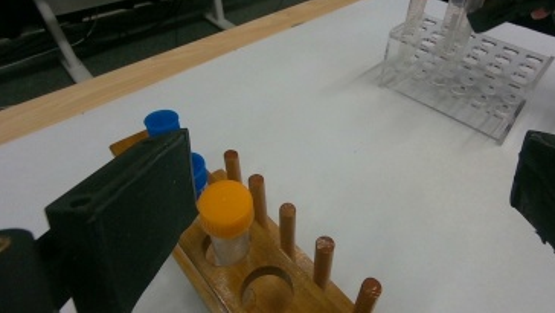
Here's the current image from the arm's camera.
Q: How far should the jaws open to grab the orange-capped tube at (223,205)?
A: Looks like 1.9 centimeters.
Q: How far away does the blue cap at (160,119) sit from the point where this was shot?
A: Roughly 16.8 centimeters from the viewpoint.
